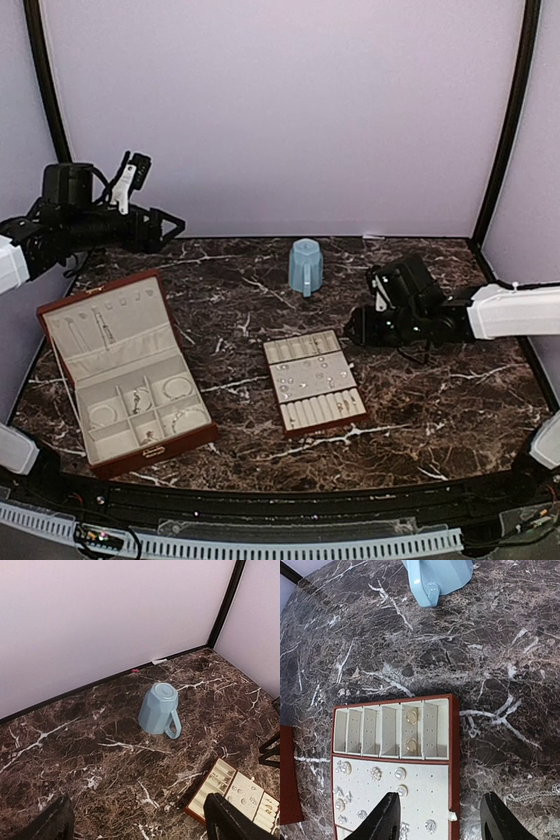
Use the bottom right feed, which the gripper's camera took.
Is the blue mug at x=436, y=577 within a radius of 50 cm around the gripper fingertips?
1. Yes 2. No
1. Yes
